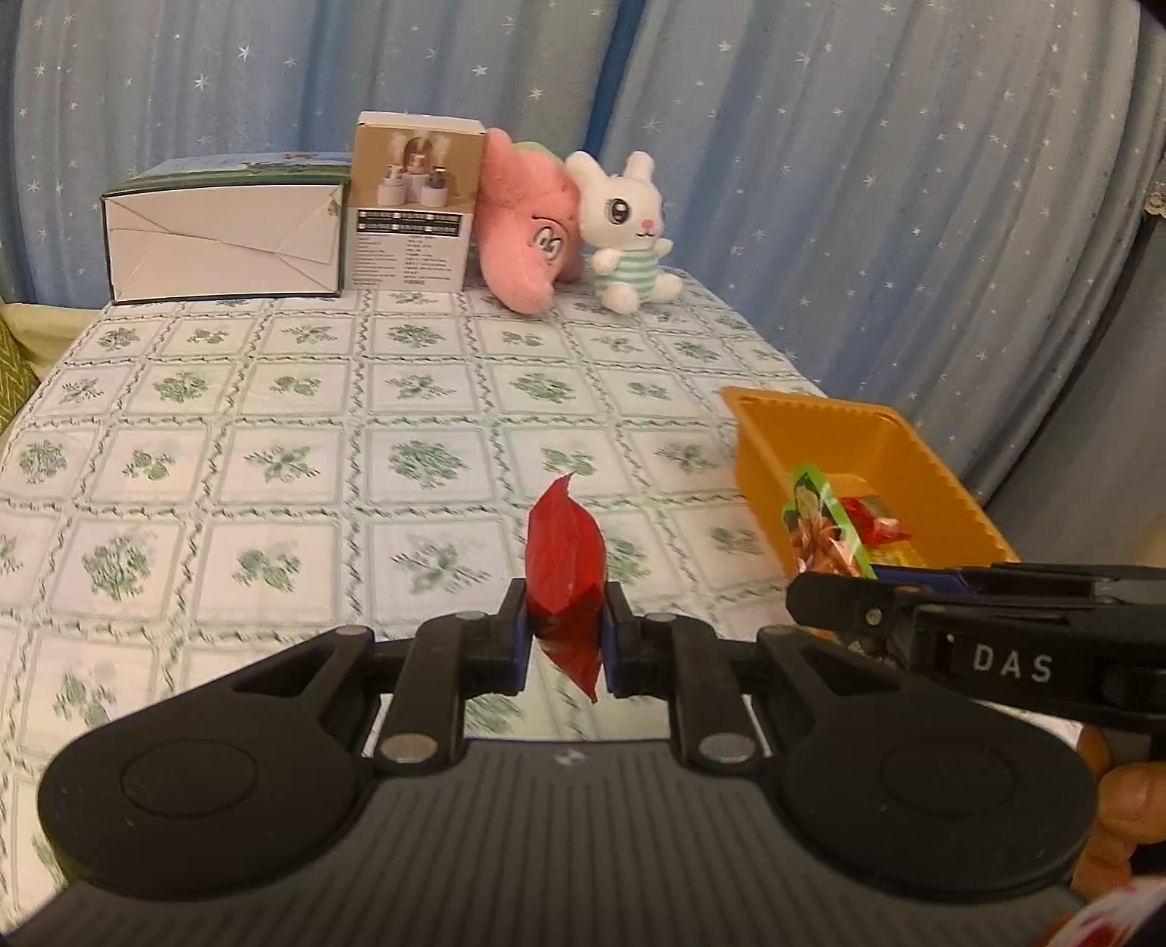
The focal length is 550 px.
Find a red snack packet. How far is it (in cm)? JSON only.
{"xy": [565, 540], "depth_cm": 13.5}
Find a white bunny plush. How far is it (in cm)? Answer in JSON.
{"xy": [621, 218], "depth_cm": 54.1}
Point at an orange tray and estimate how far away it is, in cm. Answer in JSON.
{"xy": [864, 449], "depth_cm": 45.3}
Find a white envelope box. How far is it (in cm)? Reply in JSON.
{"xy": [228, 225], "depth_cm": 41.7}
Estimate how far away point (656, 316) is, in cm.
63.5
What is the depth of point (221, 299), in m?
0.457
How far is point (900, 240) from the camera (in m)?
0.814
